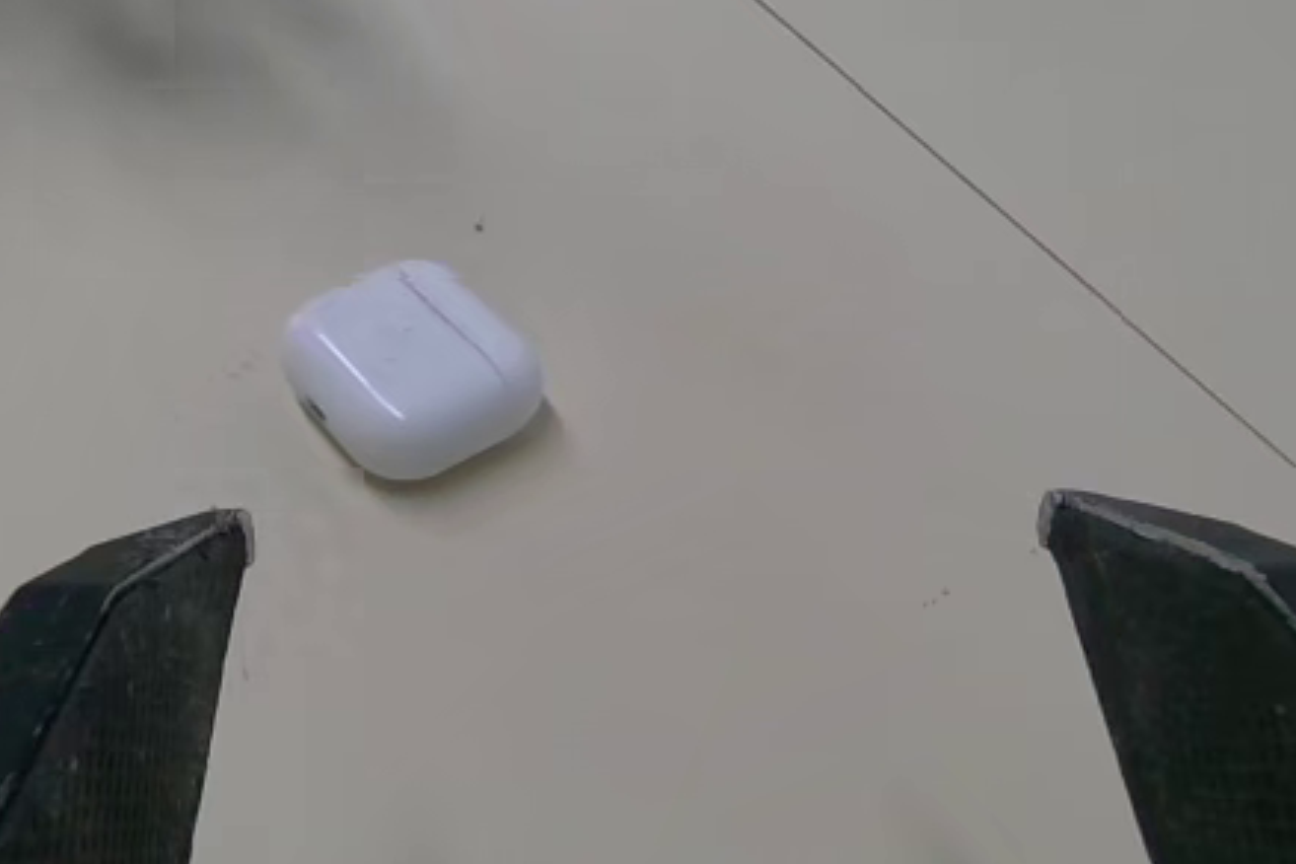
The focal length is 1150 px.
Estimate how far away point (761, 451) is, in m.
0.243
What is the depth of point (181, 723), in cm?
8.4
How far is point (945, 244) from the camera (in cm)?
29.8
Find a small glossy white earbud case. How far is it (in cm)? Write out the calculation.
Pixel: (406, 362)
Edges: (315, 417), (505, 322)
Apparent size = sqrt((505 - 315)**2 + (417 - 322)**2) = 212 px
Physical size ~ 4.3 cm
Distance from the camera = focal length * physical size / apparent size = 1150 * 4.3 / 212 = 23.3 cm
